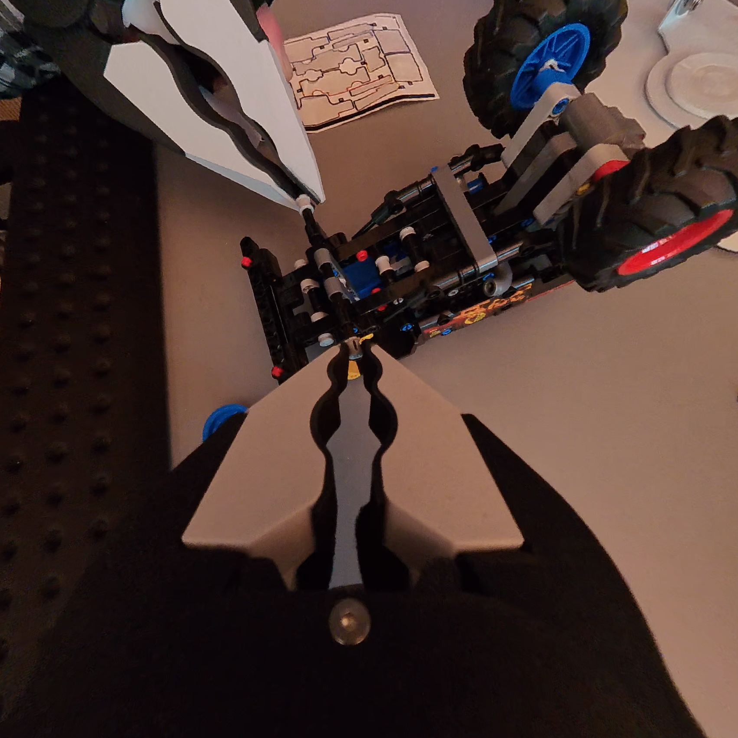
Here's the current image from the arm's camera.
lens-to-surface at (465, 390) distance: 20.5 cm
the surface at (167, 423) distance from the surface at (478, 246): 19.3 cm
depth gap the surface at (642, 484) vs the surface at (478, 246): 3.6 cm
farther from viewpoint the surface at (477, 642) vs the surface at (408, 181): The surface at (408, 181)
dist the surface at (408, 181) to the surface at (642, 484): 23.5 cm
